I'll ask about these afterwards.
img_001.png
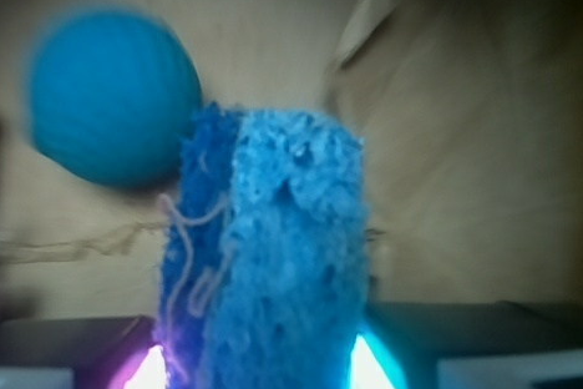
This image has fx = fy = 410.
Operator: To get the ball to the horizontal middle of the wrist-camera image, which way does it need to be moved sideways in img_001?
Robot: right
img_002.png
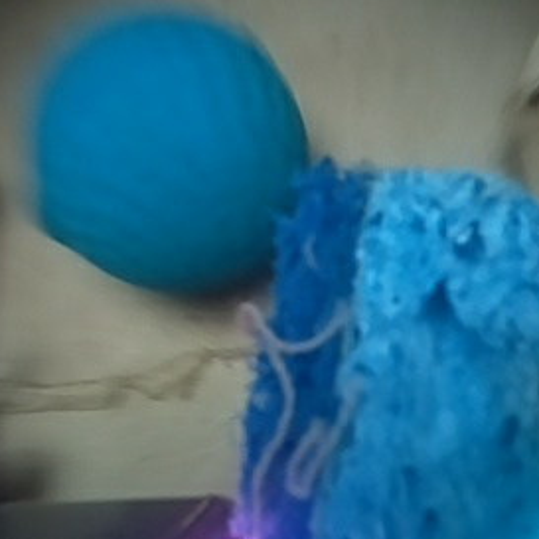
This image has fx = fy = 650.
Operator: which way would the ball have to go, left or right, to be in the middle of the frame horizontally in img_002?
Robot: right
